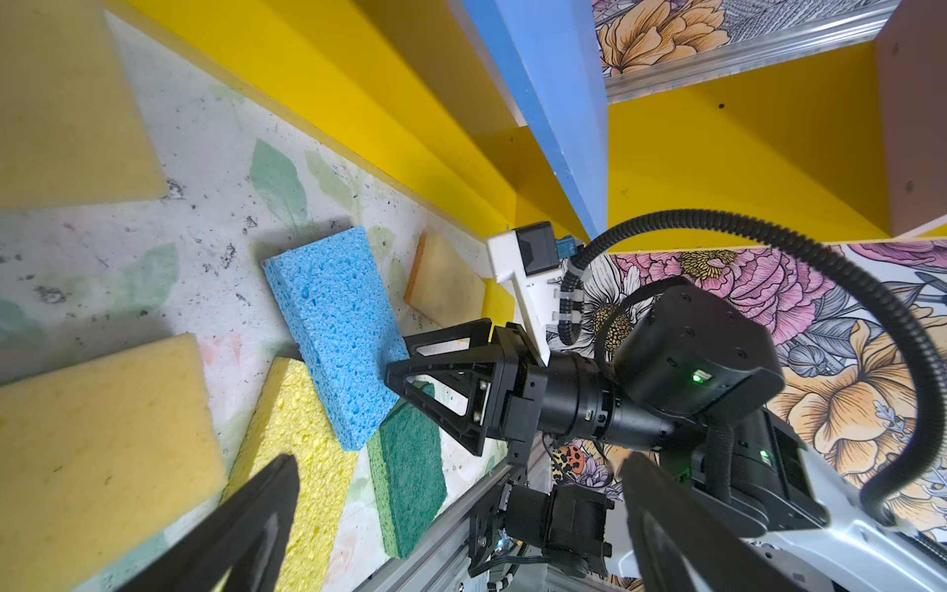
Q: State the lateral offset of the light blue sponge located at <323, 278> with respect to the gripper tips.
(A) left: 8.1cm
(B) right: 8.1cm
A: (A)
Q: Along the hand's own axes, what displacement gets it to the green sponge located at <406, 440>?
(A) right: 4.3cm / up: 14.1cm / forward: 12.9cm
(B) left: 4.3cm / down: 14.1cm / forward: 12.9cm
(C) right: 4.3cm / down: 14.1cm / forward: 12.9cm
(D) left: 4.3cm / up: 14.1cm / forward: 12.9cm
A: (B)
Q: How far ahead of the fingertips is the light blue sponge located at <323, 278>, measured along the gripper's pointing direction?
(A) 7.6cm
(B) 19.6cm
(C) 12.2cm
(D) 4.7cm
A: (C)
